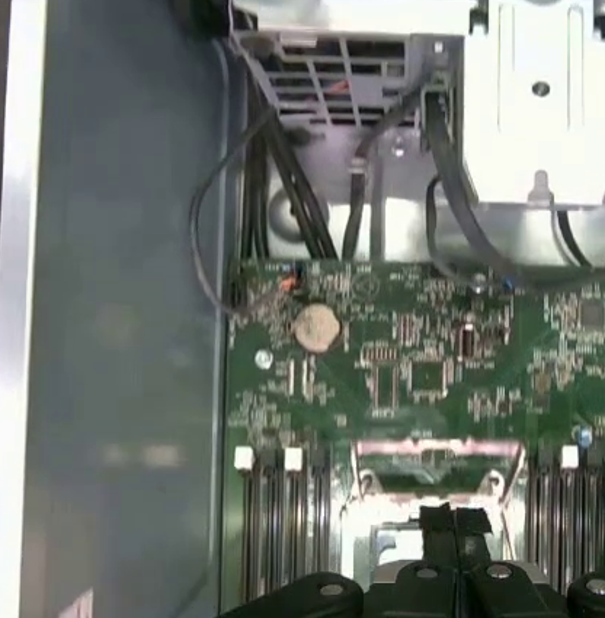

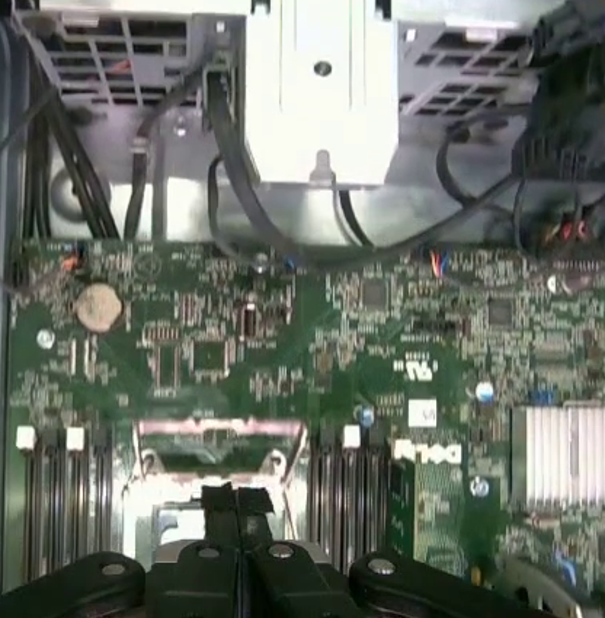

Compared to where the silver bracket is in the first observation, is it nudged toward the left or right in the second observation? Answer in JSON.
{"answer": "left"}
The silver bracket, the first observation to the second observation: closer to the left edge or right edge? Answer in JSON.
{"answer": "left edge"}
